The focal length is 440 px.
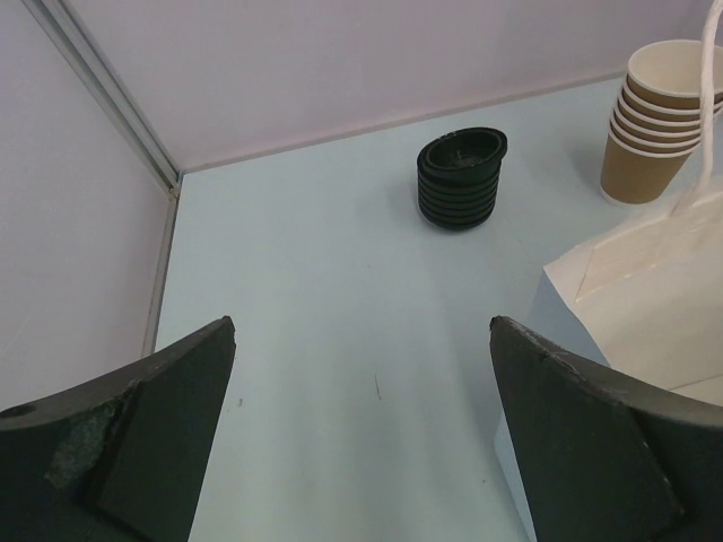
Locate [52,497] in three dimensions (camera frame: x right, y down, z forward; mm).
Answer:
(-46, 33, 64)

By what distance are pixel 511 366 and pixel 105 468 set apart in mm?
103

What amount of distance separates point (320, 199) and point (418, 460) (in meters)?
0.350

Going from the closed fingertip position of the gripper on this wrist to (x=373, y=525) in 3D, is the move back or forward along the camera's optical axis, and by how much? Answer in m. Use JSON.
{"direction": "forward", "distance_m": 0.213}

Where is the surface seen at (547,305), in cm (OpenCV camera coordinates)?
(7.4, 1.3, 17.9)

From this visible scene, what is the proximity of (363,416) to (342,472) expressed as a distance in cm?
5.3

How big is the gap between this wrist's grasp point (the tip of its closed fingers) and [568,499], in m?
0.078

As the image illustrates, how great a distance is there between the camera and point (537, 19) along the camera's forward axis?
0.581m

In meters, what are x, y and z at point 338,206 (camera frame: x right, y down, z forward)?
(-0.035, -0.089, 0.575)

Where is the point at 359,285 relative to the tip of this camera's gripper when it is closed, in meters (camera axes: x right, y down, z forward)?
(-0.005, -0.006, 0.350)

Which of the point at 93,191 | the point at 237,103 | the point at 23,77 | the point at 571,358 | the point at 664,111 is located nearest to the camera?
the point at 571,358

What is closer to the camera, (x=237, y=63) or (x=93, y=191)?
(x=93, y=191)

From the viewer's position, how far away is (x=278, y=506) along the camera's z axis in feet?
1.255

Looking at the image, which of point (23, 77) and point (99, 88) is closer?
point (23, 77)

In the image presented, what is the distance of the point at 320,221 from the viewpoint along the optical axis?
0.565 metres

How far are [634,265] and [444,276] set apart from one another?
0.280 m

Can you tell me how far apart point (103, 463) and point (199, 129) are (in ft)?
2.141

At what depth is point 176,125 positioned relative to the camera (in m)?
0.636

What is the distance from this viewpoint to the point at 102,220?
20.40 inches

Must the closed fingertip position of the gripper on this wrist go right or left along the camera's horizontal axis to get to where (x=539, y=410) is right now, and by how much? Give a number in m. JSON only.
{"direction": "right", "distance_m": 0.045}

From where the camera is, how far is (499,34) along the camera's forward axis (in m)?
0.590

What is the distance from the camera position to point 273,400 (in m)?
0.439

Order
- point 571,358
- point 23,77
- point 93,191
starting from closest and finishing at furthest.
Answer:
point 571,358, point 23,77, point 93,191

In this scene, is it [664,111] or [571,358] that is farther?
[664,111]

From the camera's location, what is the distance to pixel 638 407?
73 millimetres

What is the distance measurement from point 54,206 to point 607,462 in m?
0.528

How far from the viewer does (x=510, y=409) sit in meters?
0.129
